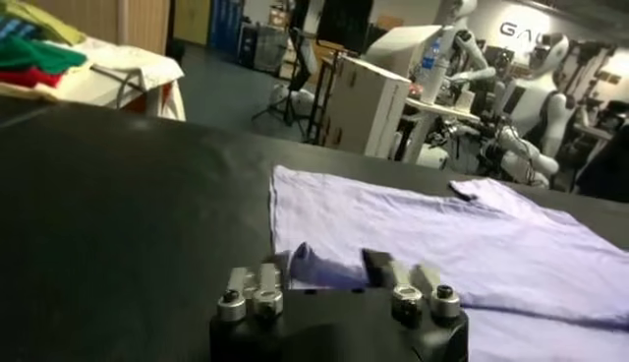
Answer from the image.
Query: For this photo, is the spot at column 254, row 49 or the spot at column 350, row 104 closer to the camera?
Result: The spot at column 350, row 104
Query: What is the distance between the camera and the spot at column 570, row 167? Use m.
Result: 3.63 metres
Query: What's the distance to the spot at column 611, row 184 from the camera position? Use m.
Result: 2.84 metres
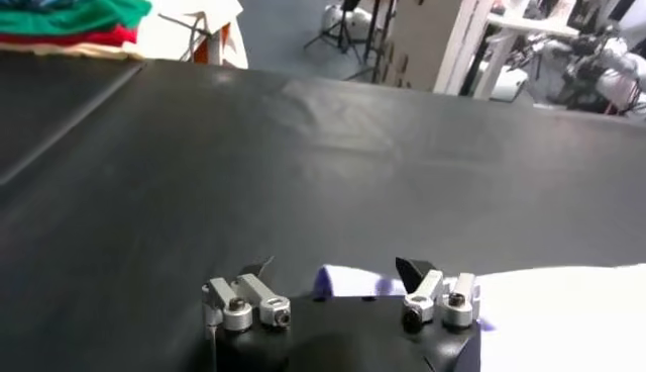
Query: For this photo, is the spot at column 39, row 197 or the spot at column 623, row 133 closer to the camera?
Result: The spot at column 39, row 197
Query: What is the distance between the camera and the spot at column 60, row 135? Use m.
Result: 0.34 metres
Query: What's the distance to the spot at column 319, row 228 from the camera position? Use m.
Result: 0.29 metres
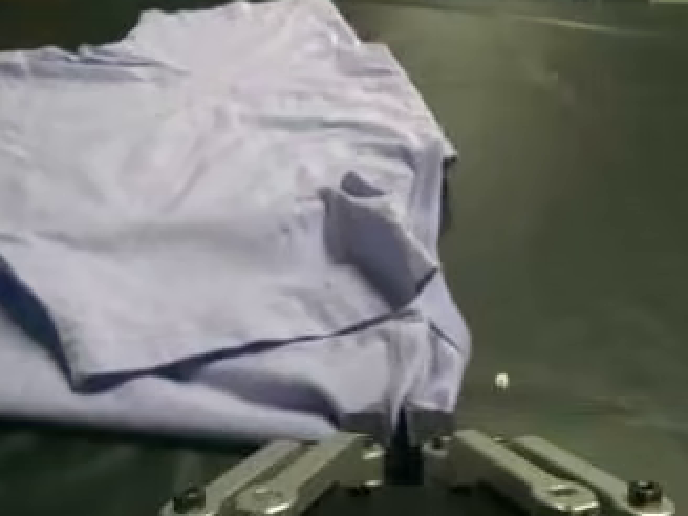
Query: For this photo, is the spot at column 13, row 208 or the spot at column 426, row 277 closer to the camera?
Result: The spot at column 426, row 277
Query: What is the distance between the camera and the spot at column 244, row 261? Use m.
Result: 0.30 metres
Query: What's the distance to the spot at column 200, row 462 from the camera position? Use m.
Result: 0.25 metres
